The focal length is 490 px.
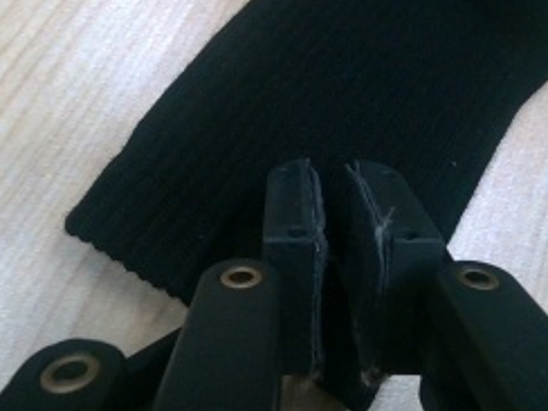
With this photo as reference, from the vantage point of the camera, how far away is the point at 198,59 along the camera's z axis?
122mm

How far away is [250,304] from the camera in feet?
0.216

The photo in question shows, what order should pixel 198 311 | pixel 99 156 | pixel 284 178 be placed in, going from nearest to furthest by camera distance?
1. pixel 198 311
2. pixel 284 178
3. pixel 99 156

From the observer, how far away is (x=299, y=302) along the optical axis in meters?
0.076

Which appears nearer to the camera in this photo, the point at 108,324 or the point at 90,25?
the point at 108,324

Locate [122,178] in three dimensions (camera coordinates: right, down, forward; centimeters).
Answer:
(-3.0, -0.5, 9.6)

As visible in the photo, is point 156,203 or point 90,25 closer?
point 156,203

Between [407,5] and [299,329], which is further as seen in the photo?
[407,5]

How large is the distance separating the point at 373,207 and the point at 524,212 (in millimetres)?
61

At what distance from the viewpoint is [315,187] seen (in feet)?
0.294

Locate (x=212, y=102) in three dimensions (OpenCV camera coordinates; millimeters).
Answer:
(-13, -21, 100)

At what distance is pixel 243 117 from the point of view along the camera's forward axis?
0.099 m

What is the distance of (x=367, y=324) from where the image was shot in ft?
0.263

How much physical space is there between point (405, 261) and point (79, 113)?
0.277 ft

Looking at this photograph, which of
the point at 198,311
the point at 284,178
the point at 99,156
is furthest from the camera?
the point at 99,156

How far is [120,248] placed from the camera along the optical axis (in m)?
0.098

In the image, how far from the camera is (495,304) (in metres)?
0.064

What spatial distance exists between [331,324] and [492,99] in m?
0.070

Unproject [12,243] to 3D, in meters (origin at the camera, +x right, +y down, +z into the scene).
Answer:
(-0.056, 0.008, 0.105)

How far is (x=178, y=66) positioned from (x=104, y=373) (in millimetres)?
85

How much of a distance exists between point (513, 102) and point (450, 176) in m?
0.042

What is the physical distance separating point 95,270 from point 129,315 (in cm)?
1.2

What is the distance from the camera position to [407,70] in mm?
109
